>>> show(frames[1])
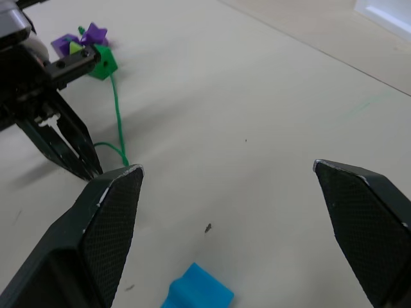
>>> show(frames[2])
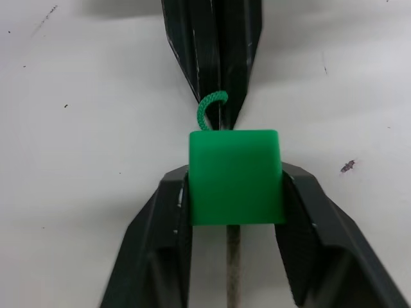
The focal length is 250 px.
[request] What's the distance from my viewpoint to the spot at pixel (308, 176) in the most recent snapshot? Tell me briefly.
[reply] That's 2.9 inches.
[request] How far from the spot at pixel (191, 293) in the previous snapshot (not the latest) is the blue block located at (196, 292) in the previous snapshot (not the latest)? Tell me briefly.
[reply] Close to 0.1 inches.
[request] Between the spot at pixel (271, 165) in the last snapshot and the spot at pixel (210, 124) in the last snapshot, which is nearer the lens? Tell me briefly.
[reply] Pretty sure it's the spot at pixel (271, 165) in the last snapshot.
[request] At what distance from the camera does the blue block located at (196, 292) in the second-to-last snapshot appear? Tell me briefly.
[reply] 5.4 inches, roughly.
